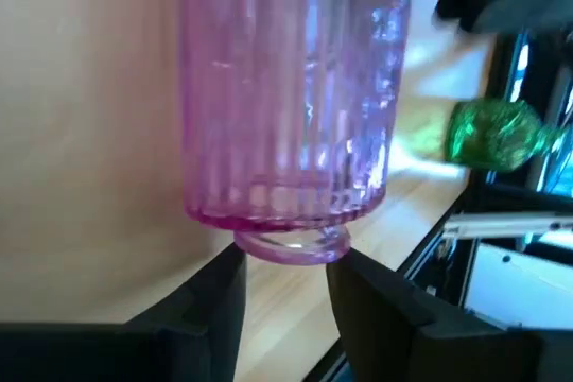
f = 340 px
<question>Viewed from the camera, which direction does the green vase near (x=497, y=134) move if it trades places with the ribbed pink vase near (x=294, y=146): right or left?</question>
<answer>left</answer>
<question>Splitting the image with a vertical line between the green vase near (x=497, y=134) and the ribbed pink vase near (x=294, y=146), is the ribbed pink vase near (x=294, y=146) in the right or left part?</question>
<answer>left</answer>
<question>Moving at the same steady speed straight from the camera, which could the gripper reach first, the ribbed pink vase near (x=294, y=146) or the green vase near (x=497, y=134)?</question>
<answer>the ribbed pink vase</answer>
